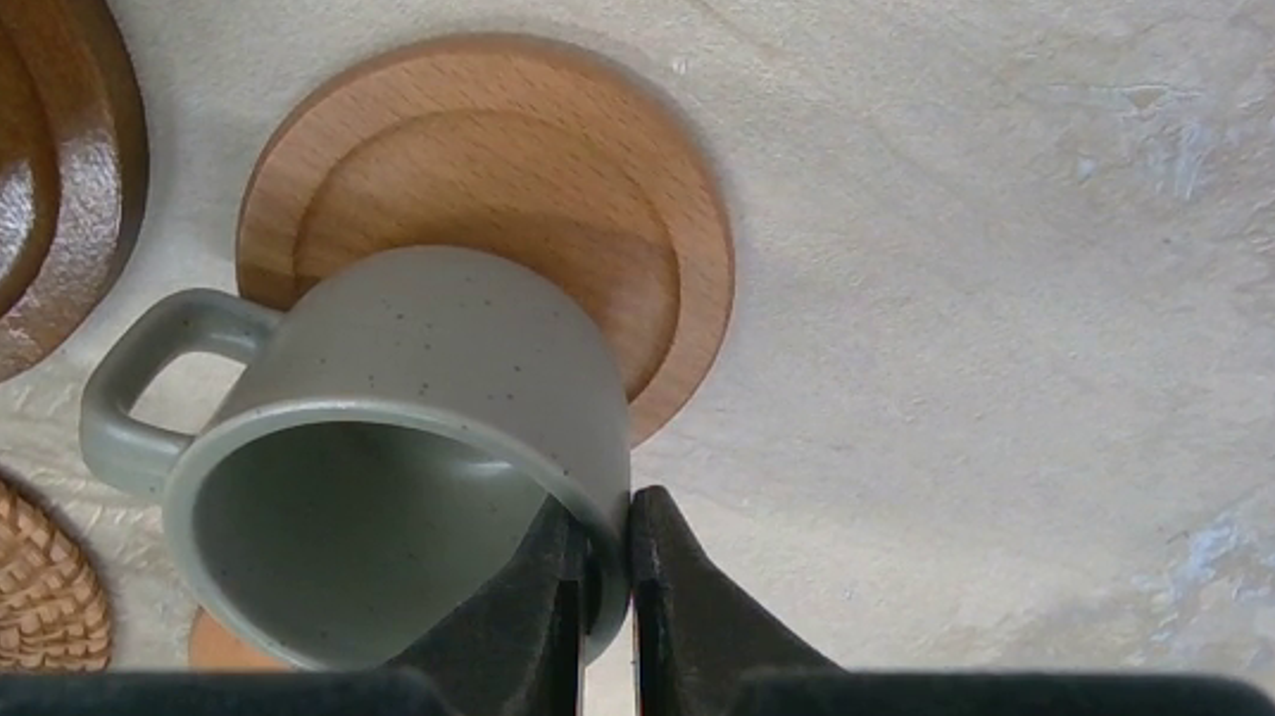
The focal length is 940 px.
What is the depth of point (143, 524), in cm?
20.6
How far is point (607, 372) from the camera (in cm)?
15.3
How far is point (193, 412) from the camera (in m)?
0.189
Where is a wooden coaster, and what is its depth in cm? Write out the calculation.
Pixel: (519, 151)
Opposite edges: (284, 125), (732, 293)
Size in pixels = √((732 - 284)² + (293 - 125)²) = 478 px
Actual size ≈ 8.2 cm
Distance = focal length · actual size / size in pixels = 940 · 8.2 / 478 = 16.1 cm
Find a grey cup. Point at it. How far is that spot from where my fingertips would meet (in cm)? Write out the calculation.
Where the fingertips would meet: pixel (610, 502), depth ≈ 15.0 cm
Grey cup: pixel (403, 419), depth ≈ 11.7 cm
Ahead = object depth - fingertip depth = 11.7 - 15.0 = -3.3 cm
Right of the fingertips ≈ -2.6 cm
Down from the fingertips ≈ -1.4 cm
Distance = √(ahead² + right² + down²) = √((-3.3)² + (-2.6)² + (-1.4)²) = 4.4 cm
